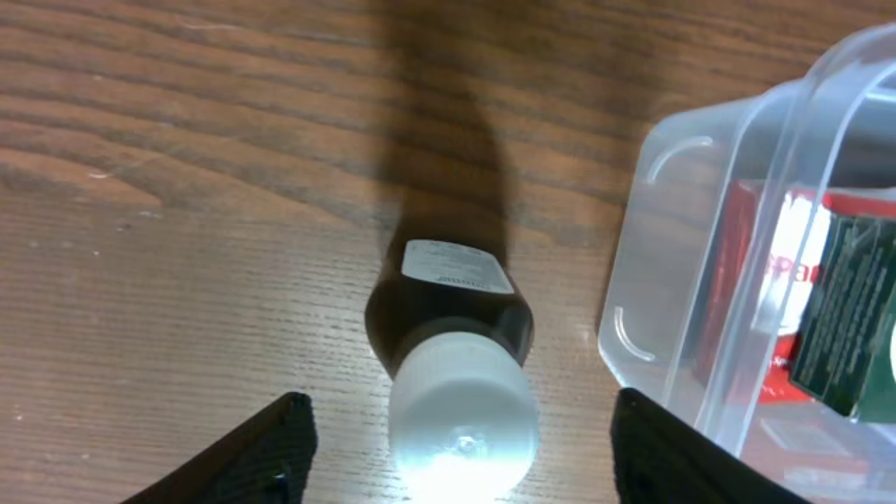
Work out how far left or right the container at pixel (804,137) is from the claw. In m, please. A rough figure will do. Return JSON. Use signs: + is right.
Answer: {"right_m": 0.08}
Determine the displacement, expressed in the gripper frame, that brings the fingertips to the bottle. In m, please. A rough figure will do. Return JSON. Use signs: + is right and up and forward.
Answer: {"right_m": 0.00, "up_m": 0.00, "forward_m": 0.03}
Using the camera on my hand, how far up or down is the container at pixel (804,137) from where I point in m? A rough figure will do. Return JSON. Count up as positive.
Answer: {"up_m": 0.05}
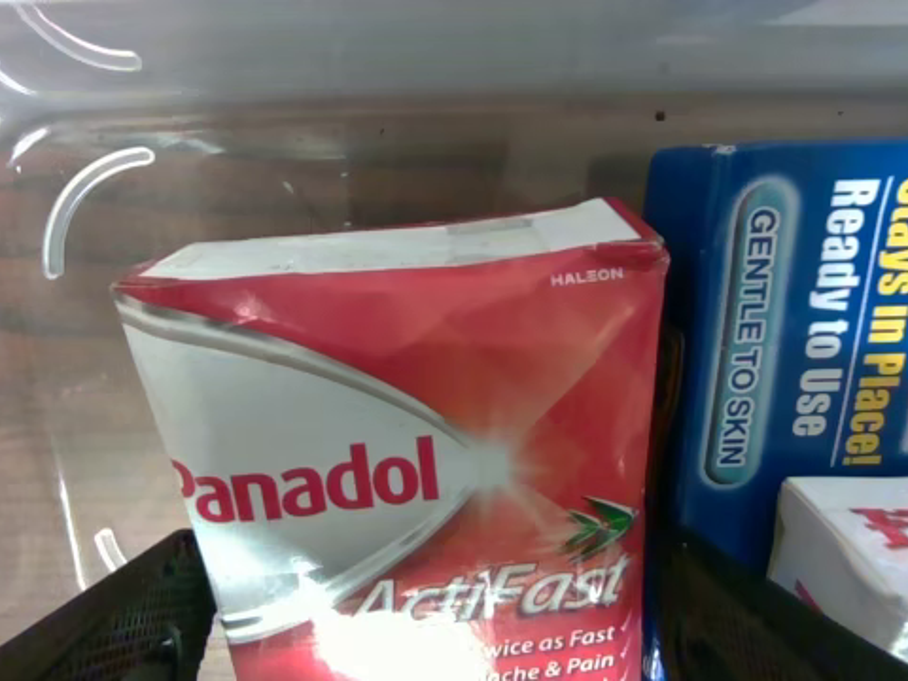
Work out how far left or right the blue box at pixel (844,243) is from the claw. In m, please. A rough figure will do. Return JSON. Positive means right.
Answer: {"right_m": 0.06}
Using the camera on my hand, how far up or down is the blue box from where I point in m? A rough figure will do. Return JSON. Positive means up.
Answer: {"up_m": 0.05}
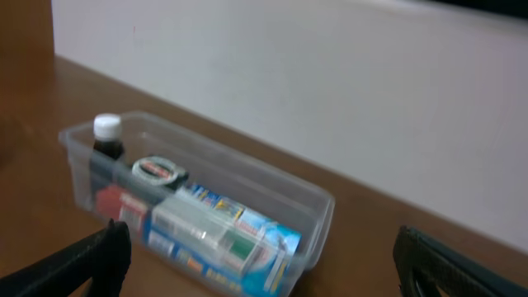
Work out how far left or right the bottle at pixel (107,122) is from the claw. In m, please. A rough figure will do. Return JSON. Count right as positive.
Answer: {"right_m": -0.19}
